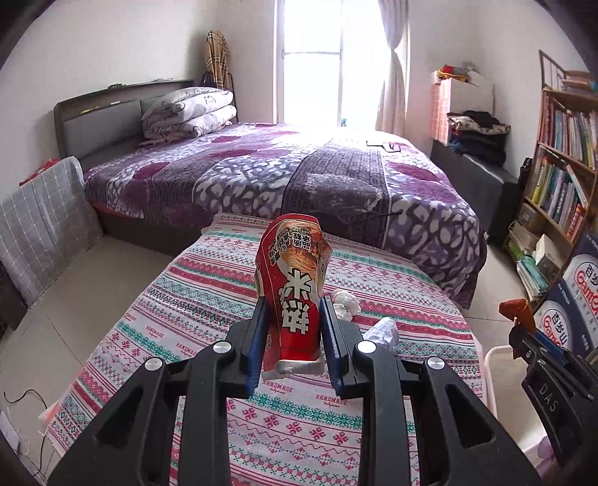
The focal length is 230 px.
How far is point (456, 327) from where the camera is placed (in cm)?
31.2

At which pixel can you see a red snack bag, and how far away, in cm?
(293, 283), 10.3 cm

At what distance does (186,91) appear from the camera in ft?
4.093

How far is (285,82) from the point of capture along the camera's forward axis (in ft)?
6.854

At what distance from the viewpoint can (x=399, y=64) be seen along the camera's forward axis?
1553 mm

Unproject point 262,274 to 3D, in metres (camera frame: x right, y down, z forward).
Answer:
(-0.016, 0.014, 0.116)

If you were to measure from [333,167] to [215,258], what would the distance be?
429 mm

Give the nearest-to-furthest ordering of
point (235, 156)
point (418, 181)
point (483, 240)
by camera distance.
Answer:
point (483, 240) < point (418, 181) < point (235, 156)

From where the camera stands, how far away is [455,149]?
1.284m

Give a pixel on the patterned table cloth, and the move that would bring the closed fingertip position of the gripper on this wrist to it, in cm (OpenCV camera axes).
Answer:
[209,299], offset (-14.2, 5.1, 23.0)

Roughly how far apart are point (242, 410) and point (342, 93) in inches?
103.28

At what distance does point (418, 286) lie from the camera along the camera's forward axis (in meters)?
0.395

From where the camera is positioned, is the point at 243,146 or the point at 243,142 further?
the point at 243,142

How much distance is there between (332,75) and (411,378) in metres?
2.674

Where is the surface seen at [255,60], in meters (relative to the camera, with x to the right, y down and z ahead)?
(-0.435, -2.095, 1.919)

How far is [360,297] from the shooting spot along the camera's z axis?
0.363 metres

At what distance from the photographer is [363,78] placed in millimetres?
1859

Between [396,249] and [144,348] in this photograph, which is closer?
[144,348]

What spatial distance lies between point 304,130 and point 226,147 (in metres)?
0.658
